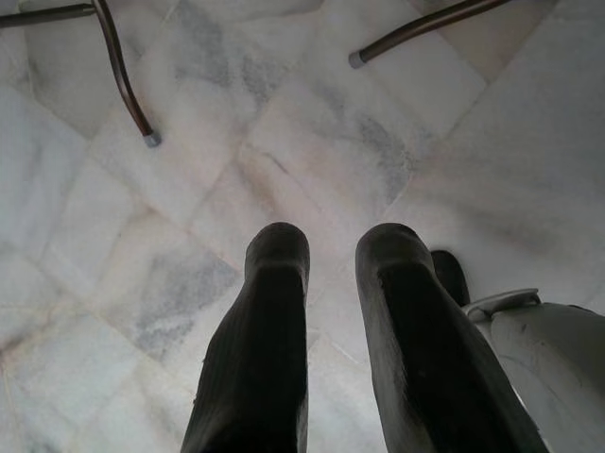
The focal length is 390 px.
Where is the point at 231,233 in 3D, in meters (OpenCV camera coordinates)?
(-0.124, 0.013, 0.641)

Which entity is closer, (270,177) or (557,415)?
(557,415)

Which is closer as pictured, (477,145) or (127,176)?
(477,145)

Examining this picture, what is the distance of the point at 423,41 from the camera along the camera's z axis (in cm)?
57.3

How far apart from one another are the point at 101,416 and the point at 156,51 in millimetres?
660

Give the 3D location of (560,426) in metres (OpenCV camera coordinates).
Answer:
(0.127, 0.100, 0.191)

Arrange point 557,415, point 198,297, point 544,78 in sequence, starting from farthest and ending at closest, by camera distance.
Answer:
point 198,297 → point 544,78 → point 557,415

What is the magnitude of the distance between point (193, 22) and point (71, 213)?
0.406m

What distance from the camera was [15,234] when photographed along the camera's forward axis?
73.6 cm

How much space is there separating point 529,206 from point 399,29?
310 millimetres

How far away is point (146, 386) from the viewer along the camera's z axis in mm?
679

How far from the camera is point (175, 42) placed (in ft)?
2.127

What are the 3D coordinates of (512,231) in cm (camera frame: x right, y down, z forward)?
(30.0, 0.9, 55.6)

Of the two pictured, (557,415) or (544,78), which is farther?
(544,78)

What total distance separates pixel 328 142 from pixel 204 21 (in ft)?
0.964

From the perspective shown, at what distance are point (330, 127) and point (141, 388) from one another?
1.831 ft

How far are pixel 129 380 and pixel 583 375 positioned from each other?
0.706 meters

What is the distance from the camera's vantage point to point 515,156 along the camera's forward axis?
0.554 metres

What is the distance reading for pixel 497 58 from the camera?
556 millimetres

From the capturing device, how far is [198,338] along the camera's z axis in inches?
25.85

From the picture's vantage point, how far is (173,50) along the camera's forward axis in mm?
649

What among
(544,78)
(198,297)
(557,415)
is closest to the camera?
(557,415)

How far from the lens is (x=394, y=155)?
1.925ft
